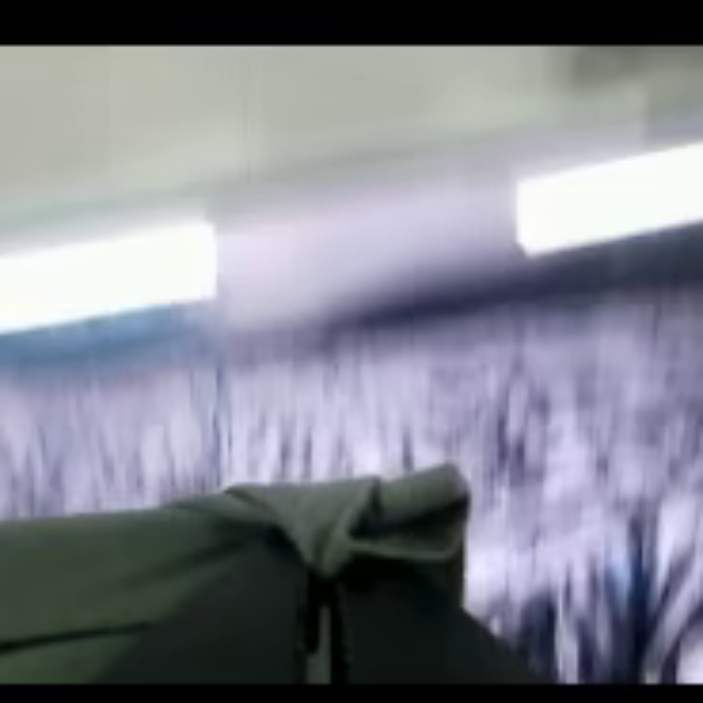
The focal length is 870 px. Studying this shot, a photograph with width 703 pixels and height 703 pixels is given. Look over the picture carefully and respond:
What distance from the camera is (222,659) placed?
10.5cm

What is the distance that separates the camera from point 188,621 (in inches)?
4.13

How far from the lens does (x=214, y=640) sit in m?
0.105

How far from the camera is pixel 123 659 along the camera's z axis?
0.315 ft

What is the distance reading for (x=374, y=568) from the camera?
5.00 inches

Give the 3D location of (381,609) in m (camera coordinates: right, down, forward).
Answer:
(0.004, 0.033, 0.109)

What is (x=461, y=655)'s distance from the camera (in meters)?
0.095

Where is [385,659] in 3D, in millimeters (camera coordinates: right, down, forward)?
(4, 34, 95)

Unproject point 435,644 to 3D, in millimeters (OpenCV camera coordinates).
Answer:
(10, 33, 98)

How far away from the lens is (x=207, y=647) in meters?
0.102

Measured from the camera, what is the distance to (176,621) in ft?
0.345

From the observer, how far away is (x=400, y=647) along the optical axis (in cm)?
9.7
